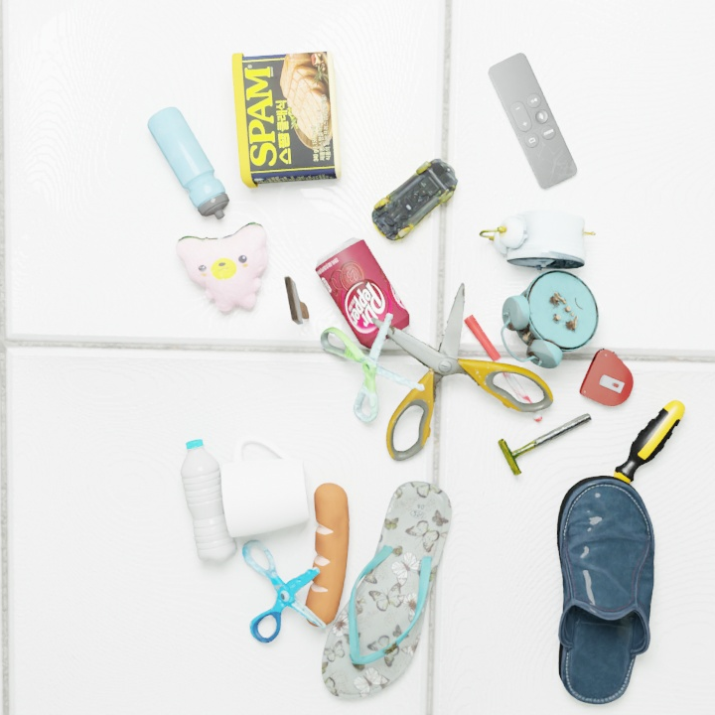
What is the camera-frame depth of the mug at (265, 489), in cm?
101.2
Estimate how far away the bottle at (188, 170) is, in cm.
100.0
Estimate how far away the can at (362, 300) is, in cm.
99.1
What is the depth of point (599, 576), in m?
0.948
